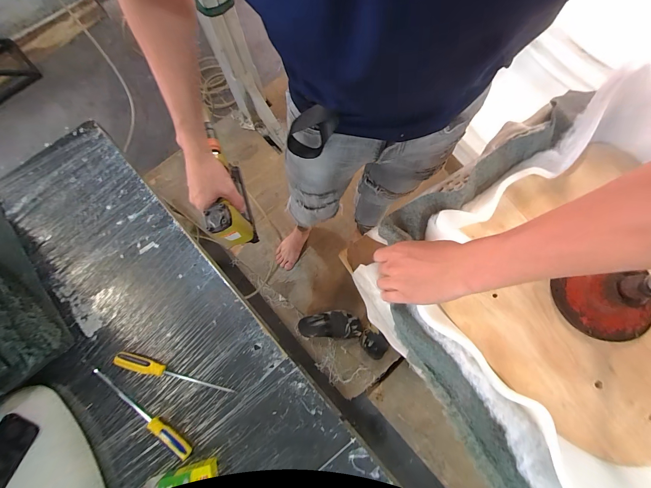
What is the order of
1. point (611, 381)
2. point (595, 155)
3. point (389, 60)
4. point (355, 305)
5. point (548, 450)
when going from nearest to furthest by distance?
point (389, 60) → point (548, 450) → point (611, 381) → point (595, 155) → point (355, 305)

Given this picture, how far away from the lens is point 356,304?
116.6 centimetres

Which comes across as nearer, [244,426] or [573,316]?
[573,316]

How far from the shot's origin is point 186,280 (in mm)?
729

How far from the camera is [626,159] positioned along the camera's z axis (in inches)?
18.02

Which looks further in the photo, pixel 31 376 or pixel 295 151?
pixel 31 376

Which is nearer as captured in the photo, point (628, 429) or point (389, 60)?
point (389, 60)

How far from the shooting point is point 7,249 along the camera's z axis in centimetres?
75.1

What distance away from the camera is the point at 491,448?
0.374m

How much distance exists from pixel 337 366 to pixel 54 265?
104.0 centimetres

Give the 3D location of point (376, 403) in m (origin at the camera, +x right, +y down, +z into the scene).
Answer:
(0.216, 0.681, 1.221)

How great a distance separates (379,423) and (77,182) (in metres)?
1.445

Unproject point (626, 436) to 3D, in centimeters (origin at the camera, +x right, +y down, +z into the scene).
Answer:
(40.9, 26.2, 38.8)

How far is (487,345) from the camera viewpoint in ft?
1.372

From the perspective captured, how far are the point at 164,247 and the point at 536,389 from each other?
825 millimetres

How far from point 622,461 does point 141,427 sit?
87.0cm

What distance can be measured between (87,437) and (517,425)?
2.834ft

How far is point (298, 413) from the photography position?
25.65 inches

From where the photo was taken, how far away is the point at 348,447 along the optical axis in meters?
0.632

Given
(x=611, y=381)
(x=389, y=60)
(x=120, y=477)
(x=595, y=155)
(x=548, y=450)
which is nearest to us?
(x=389, y=60)

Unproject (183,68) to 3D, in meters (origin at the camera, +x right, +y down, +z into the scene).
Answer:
(-0.190, -0.235, 0.382)

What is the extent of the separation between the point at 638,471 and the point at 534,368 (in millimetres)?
164

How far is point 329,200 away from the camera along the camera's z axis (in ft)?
2.124
